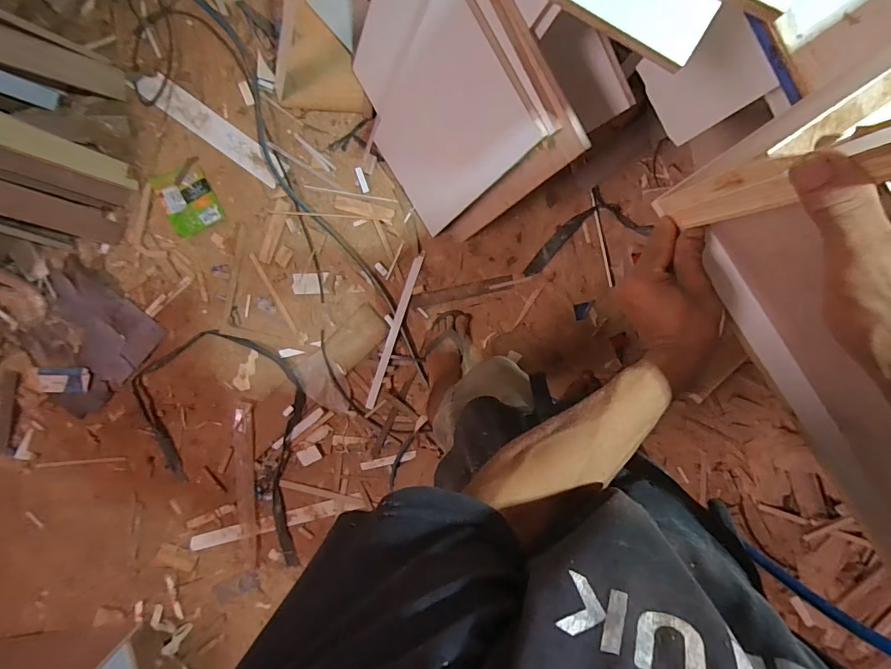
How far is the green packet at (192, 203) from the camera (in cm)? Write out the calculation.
Opposite edges: (164, 174), (197, 234)
Real size ≈ 19.2 cm
Size in the image = √((197 - 164)² + (234 - 174)²) = 68 px
Focal length ≈ 440 px
Depth = focal length × real size / size in the image = 440 × 19.2 / 68 = 124.2 cm
